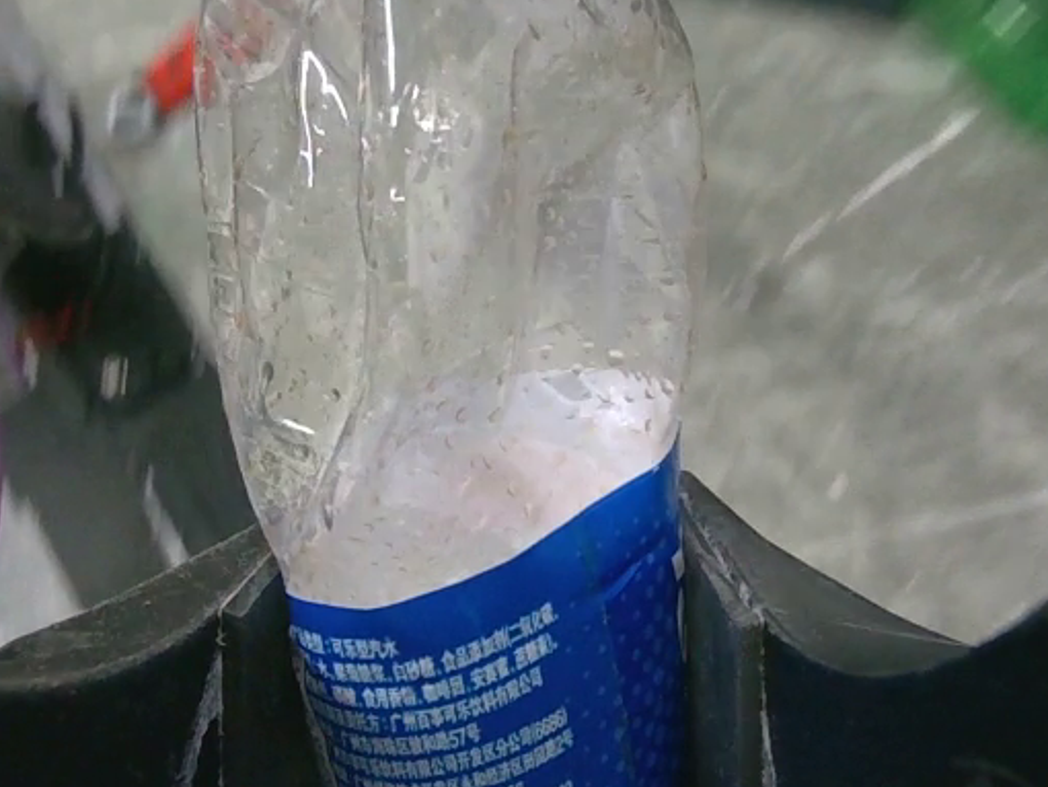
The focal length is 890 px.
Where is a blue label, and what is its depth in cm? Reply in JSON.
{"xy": [490, 687], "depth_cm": 8.6}
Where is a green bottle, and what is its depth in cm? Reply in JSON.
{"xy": [1005, 19], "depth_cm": 47.8}
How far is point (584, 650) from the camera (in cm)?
8.8
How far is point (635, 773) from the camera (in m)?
0.094
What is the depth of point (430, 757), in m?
0.087
